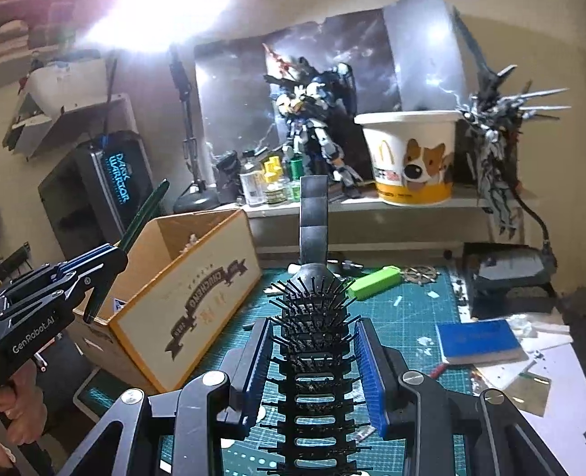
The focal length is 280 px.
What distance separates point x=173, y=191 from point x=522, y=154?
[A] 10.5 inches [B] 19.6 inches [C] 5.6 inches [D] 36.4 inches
D

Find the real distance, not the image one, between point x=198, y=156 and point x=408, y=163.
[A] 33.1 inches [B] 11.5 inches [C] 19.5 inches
C

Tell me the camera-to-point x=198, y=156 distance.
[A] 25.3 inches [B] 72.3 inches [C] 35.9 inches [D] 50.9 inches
A

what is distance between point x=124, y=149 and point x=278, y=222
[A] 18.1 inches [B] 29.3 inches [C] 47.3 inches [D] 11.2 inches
A

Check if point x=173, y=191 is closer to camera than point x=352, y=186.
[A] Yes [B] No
B

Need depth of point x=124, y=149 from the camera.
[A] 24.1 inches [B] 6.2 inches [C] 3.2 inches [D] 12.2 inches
A

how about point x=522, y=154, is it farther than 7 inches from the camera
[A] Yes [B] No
A

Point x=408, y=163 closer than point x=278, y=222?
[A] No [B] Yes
B

